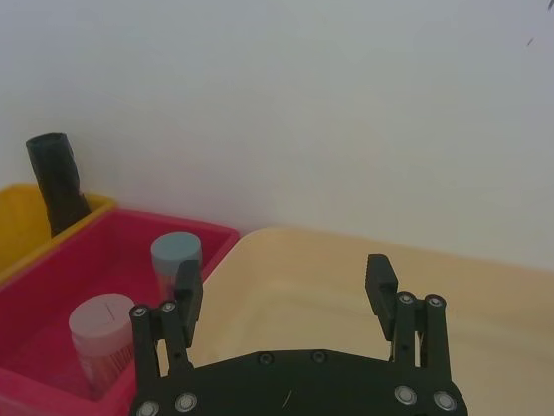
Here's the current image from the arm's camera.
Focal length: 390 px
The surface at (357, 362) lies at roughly 11.4 cm from the camera.
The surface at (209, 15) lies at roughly 36.7 cm from the camera.
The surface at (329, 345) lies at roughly 39.5 cm from the camera.
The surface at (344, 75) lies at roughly 35.1 cm from the camera.
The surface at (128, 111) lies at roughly 45.1 cm from the camera.
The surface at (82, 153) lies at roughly 50.4 cm from the camera.
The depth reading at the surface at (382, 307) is 15.5 cm.
